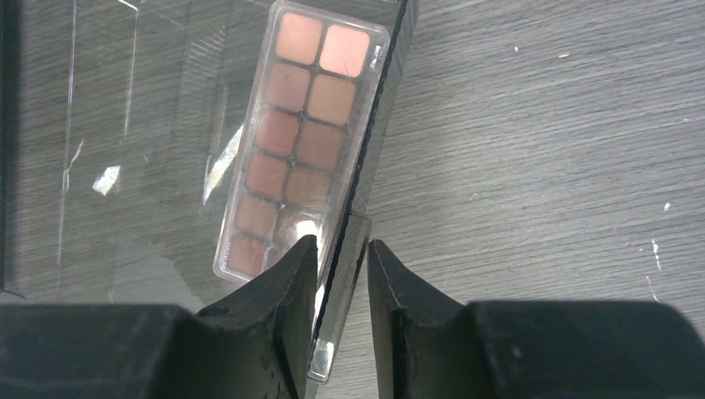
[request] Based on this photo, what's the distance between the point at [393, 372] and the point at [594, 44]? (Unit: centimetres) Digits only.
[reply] 17.5
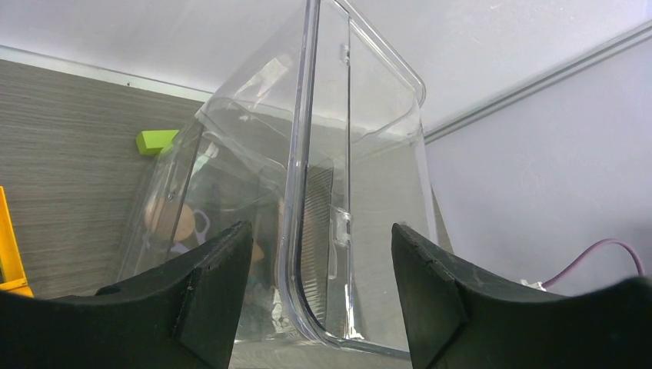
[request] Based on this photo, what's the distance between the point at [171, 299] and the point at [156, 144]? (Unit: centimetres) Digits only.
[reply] 41.1
